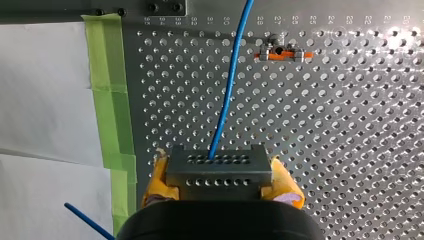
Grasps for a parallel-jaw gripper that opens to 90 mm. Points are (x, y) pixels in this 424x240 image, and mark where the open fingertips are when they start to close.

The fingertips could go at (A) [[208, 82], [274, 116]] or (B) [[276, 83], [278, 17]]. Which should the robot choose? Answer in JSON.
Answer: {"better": "B", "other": "misses"}

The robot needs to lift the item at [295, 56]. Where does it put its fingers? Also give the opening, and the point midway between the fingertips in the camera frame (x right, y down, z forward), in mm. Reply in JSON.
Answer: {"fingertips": [[278, 71], [283, 31]], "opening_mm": 31, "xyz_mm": [54, -60, 238]}

